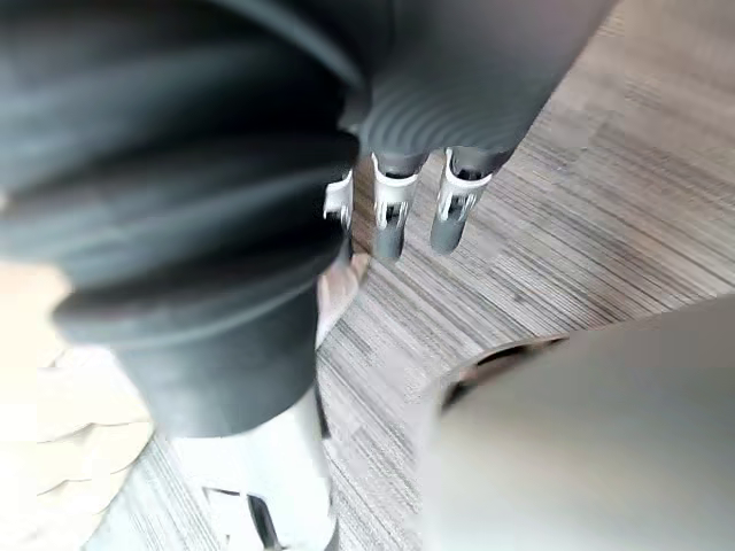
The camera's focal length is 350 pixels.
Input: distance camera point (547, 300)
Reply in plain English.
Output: Roughly 489 mm.
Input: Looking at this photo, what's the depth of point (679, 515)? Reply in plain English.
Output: I'd estimate 88 mm.
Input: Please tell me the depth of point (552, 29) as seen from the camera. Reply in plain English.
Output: Roughly 61 mm.
